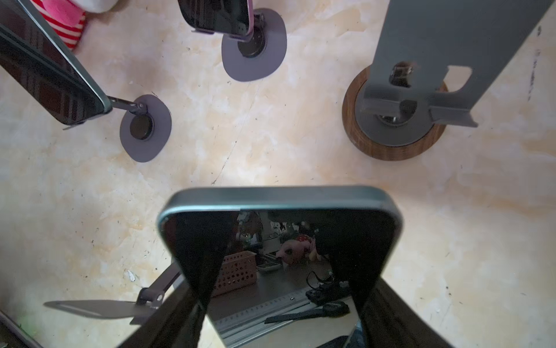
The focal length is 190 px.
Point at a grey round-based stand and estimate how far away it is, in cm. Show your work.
Pixel: (143, 129)
Opposite edges: (127, 152), (164, 104)
Span in the image = sqrt((164 - 127)^2 + (152 - 104)^2) = 61 px
Physical span: about 8.3 cm
Depth = focal length * physical span / span in the image = 190 * 8.3 / 61 = 25.9 cm
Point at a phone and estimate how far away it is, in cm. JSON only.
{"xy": [213, 16], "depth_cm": 16.9}
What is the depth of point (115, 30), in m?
0.290
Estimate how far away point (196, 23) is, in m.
0.180
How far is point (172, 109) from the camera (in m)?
0.257
